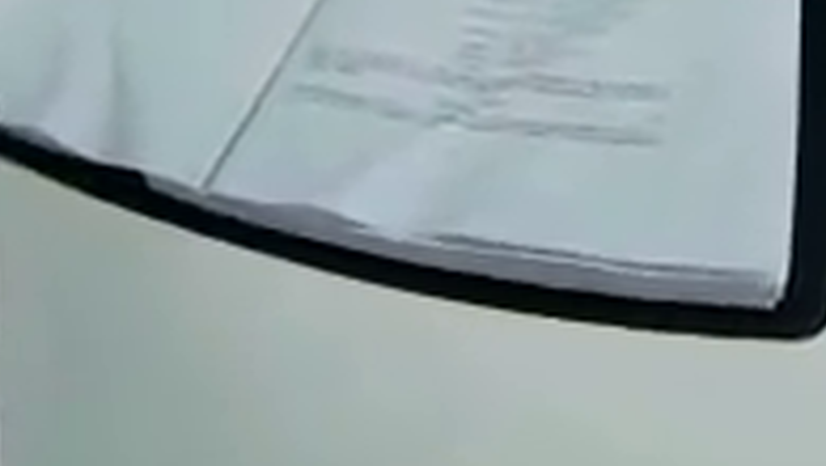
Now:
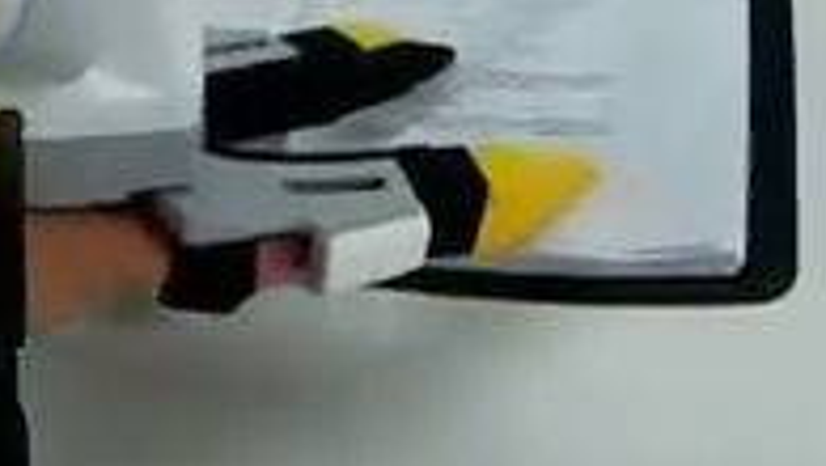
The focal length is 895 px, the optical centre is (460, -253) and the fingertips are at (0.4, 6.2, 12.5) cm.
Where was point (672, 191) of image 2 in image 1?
[716, 207]
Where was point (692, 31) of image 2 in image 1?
[742, 43]
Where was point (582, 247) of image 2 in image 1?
[622, 266]
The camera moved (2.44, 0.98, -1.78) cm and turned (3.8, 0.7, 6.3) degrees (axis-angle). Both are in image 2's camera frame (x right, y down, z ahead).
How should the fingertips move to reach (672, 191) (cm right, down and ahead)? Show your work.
In image 1: (716, 207)
Lens distortion: too large to triangulate
Depth by eye ≈ 23.4 cm
Right of the camera ≈ 6.2 cm
Down from the camera ≈ 13.0 cm
Offset = (right, down, depth) − fingertips = (6.2, 13.0, 23.4) − (0.4, 6.2, 12.5) = (5.8, 6.8, 10.9) cm
Between the fingers? no
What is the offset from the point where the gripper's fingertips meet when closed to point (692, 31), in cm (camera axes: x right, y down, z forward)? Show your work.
In image 1: (742, 43)
Lens distortion: too large to triangulate
Depth by eye ≈ 29.6 cm
Right of the camera ≈ 8.2 cm
Down from the camera ≈ 10.0 cm
Offset = (right, down, depth) − fingertips = (8.2, 10.0, 29.6) − (0.4, 6.2, 12.5) = (7.8, 3.8, 17.1) cm
Between the fingers? no
